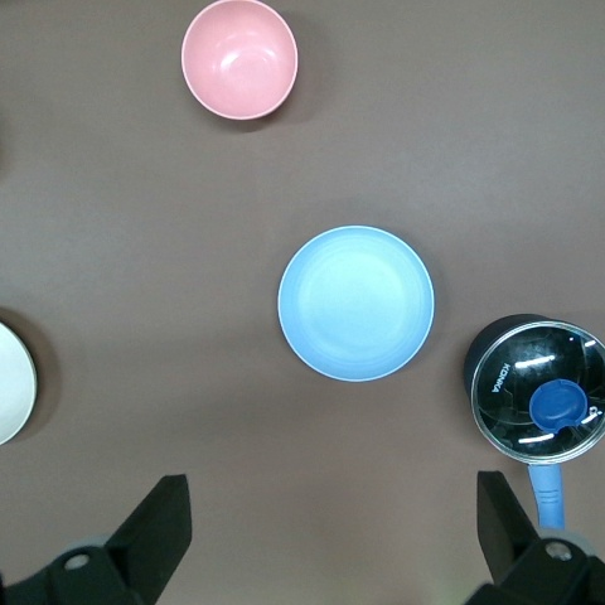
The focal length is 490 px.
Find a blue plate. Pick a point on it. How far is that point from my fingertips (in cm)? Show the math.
Where the fingertips would meet: at (334, 482), depth ≈ 16.4 cm
Blue plate: at (356, 290), depth ≈ 64.3 cm
Forward = object depth − fingertip depth = 64.3 − 16.4 = 47.9 cm
Right of the fingertips ≈ -0.2 cm
Down from the fingertips ≈ -7.8 cm
Total distance = √(forward² + right² + down²) = √(47.9² + (-0.2)² + (-7.8)²) = 48.5 cm
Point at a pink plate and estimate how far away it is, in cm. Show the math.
Pixel: (238, 51)
Opposite edges: (182, 59), (296, 59)
Size in pixels = 296 − 182 = 114 px
Real size ≈ 13.6 cm
Depth = focal length × real size / size in pixels = 490 × 13.6 / 114 = 58.5 cm
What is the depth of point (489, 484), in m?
0.138
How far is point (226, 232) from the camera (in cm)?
64.1
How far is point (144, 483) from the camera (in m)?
0.685
